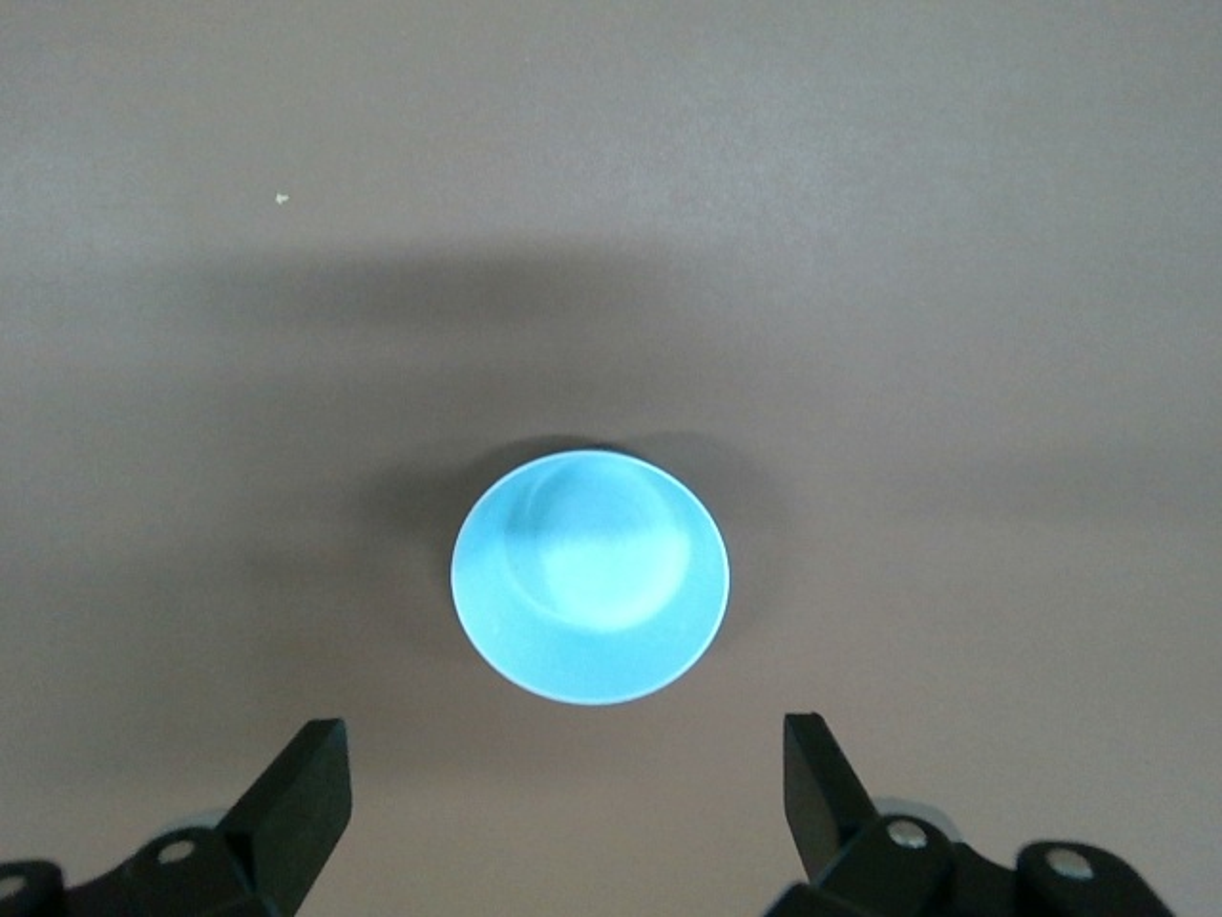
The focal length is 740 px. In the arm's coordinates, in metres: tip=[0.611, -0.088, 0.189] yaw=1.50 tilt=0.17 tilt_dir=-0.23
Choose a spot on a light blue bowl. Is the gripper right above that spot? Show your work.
Light blue bowl: pixel (592, 564)
Going straight down, the gripper lands at: (599, 475)
Gap right in the image ≈ -0.004 m
Gap up in the image ≈ -0.045 m
Image right, in the arm's axes = (cos(yaw), sin(yaw)) = (cos(1.50), sin(1.50)) = (0.071, 0.997)
Image up, in the arm's axes = (-sin(yaw), cos(yaw)) = (-0.997, 0.071)
Move = gap right × image right + gap up × image up = -0.004 × (0.071, 0.997) + (-0.045) × (-0.997, 0.071) = (0.045, -0.007) m
Goal = tip + move = (0.611, -0.088) + (0.045, -0.007) = (0.656, -0.095) m
Distance to move = √(0.045² + (-0.007)²) = 0.046 m
Lined up (within 0.02 m)? 0.046 ≥ 0.02, so no
